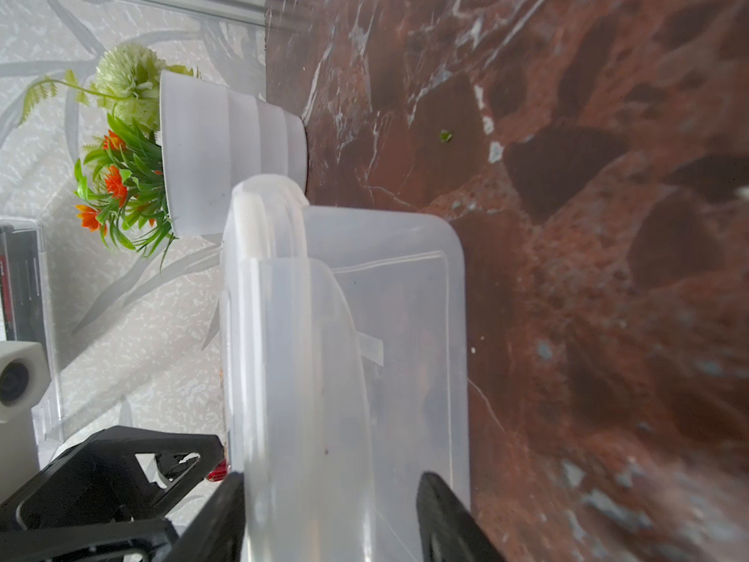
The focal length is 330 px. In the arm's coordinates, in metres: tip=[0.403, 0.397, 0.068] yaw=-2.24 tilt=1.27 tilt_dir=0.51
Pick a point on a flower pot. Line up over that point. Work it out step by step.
Flower pot: pixel (230, 138)
Spot straight below the gripper: (331, 486)
Gap right in the picture ~ -0.197 m
Gap up in the picture ~ 0.150 m
Picture right, in the arm's axes = (cos(yaw), sin(yaw)) = (cos(-2.24), sin(-2.24)) = (-0.620, -0.784)
Picture up, in the arm's axes = (-sin(yaw), cos(yaw)) = (0.784, -0.620)
Move = gap right * picture right + gap up * picture up = -0.197 * (-0.620, -0.784) + 0.150 * (0.784, -0.620) = (0.240, 0.061) m
Goal = tip + move = (0.403, 0.397) + (0.240, 0.061) = (0.643, 0.458) m
Length of the move = sqrt(0.240**2 + 0.061**2) = 0.248 m
Already lined up (within 0.02 m)? 0.248 >= 0.02, so no
